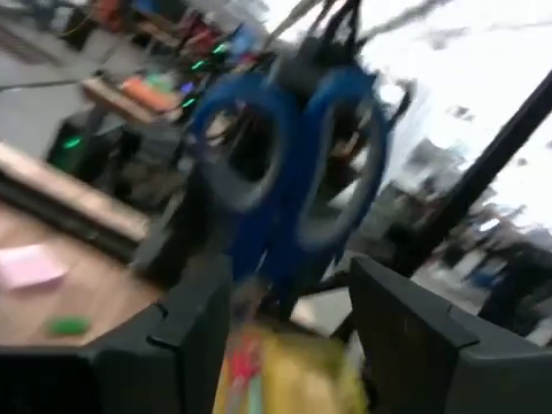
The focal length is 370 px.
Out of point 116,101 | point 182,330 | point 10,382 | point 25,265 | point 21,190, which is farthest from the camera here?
point 116,101

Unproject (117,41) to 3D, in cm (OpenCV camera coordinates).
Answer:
(-212.7, -221.9, 492.0)

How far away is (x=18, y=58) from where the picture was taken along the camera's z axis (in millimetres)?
3793

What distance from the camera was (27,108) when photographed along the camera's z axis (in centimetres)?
297.3

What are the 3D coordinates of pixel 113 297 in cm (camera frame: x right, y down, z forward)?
(-24.9, 13.8, 55.9)

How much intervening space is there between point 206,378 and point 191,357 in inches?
0.60

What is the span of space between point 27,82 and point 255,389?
3.97 meters

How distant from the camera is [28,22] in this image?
4.75 metres

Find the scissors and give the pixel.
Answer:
(290, 173)

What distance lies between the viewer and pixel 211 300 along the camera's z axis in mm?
76

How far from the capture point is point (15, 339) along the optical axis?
0.41 metres

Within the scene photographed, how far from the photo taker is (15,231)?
55.1 centimetres

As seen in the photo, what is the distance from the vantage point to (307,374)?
2.170 ft

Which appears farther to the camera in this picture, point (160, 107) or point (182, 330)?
point (160, 107)

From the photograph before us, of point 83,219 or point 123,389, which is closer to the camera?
point 123,389

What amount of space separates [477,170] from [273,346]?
1.505 ft

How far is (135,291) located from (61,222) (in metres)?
0.17

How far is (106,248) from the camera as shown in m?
0.63
